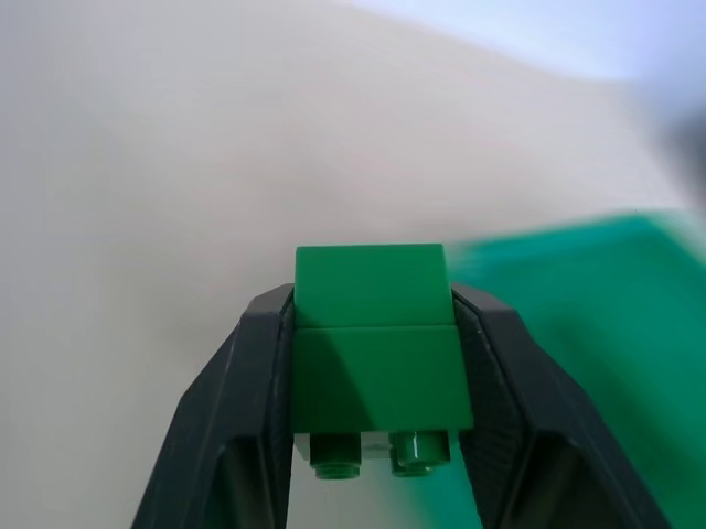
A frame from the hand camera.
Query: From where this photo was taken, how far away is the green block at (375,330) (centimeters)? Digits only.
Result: 8.0
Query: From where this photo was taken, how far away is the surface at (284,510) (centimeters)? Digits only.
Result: 6.7
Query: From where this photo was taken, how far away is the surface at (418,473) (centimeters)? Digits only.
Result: 8.5
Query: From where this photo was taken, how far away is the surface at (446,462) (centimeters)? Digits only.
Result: 7.5
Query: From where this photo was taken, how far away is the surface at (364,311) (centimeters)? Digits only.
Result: 8.2
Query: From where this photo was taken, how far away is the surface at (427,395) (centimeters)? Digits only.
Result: 7.4
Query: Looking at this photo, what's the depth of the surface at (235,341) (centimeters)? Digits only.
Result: 6.7
